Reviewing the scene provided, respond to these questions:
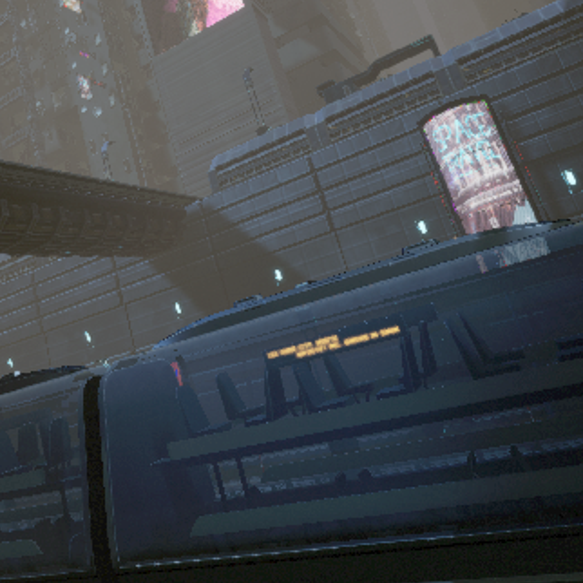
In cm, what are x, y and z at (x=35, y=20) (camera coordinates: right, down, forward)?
(-2422, -2542, 4842)

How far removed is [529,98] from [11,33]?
148 ft

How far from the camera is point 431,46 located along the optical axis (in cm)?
2654

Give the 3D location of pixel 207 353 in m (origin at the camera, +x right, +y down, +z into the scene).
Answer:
(-4.16, 2.77, 28.29)

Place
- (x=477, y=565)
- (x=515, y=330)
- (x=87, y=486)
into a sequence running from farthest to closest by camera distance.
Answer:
(x=515, y=330)
(x=87, y=486)
(x=477, y=565)

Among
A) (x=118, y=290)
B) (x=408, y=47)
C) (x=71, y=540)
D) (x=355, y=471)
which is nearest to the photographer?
(x=71, y=540)

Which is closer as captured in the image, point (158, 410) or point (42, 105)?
point (158, 410)

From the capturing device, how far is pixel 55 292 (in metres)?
31.9

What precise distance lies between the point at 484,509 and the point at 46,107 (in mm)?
50232

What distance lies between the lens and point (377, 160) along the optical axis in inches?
973

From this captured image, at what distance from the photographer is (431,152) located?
23447 millimetres

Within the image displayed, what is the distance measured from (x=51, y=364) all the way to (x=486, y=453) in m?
23.2

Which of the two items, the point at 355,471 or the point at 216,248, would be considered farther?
the point at 216,248

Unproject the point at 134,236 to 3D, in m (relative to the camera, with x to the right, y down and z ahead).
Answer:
(-6.94, -2.46, 24.79)

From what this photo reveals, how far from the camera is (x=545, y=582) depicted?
6790 millimetres

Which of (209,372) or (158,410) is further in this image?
(209,372)

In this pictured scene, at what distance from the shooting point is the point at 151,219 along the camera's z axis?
25748 millimetres

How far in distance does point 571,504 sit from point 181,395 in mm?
5170

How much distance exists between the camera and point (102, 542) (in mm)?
9195

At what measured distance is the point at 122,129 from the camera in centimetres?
4496

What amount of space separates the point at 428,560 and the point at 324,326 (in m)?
18.8

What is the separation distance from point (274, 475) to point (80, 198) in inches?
579

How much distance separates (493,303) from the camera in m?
23.5
